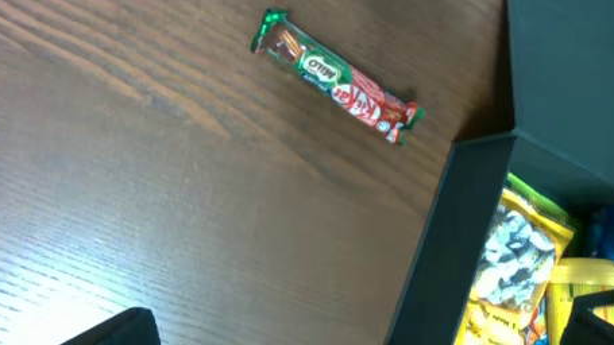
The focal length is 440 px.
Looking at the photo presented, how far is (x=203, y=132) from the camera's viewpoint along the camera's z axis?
32.2 centimetres

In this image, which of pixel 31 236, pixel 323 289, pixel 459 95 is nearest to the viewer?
pixel 31 236

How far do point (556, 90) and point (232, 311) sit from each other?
0.976ft

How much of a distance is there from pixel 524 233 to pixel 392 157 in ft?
0.391

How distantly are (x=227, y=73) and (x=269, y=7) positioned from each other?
6.0 centimetres

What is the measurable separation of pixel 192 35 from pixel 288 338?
23.1 centimetres

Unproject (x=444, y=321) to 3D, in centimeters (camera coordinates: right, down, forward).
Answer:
(9.3, 10.0, 28.5)

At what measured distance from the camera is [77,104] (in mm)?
305

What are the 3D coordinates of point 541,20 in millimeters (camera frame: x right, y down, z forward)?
(207, -134, 366)

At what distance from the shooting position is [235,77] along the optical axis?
32.7 centimetres

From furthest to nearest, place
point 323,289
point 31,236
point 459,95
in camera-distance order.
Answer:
point 459,95 → point 323,289 → point 31,236

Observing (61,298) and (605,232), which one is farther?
(605,232)

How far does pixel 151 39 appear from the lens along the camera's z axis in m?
0.316

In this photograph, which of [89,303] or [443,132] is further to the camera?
[443,132]

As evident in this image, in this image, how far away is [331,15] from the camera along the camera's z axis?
345mm

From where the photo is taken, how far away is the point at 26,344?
0.966ft

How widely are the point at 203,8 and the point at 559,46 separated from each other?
293 millimetres

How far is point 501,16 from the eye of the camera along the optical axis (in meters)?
0.379

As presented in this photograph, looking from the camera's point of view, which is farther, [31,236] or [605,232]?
[605,232]

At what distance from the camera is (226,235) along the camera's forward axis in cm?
32.2

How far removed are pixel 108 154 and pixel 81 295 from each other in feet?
0.309

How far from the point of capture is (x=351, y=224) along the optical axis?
342 mm

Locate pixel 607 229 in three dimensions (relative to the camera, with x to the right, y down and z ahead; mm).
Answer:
(261, 50, 352)
